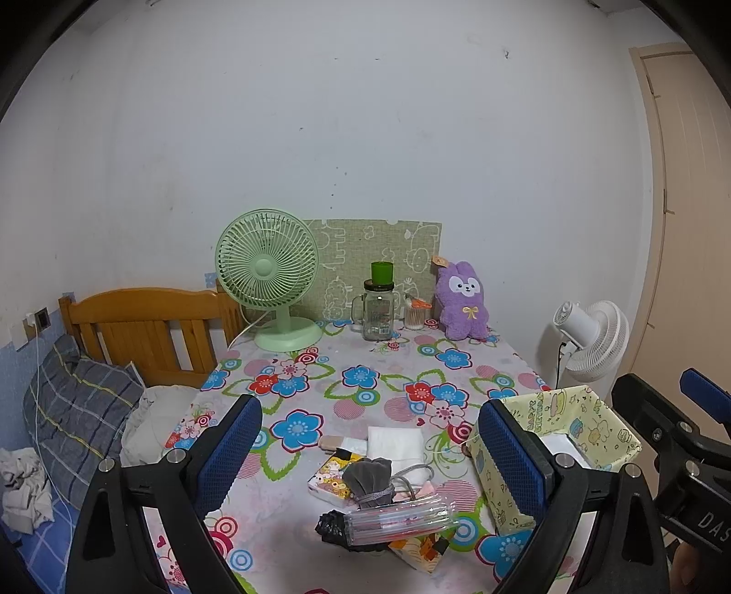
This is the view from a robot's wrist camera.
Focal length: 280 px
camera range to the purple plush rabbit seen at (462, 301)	69.2 cm
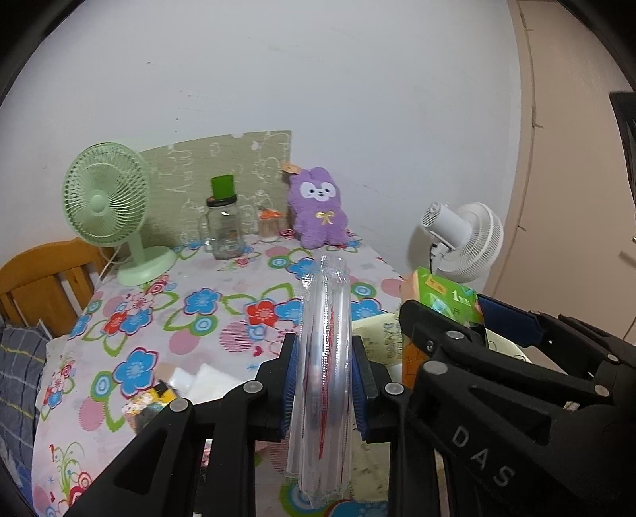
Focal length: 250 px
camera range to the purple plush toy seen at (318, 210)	56.7 cm
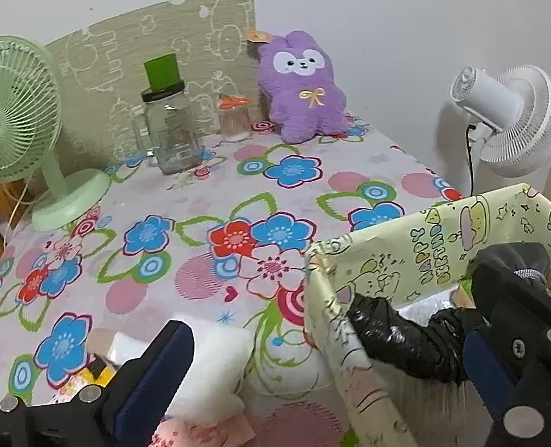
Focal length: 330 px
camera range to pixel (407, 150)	80.1 cm
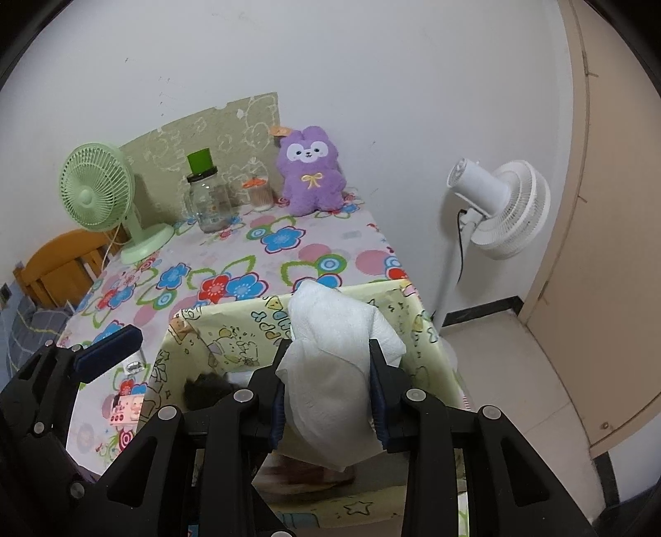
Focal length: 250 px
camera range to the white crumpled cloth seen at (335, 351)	9.6 cm
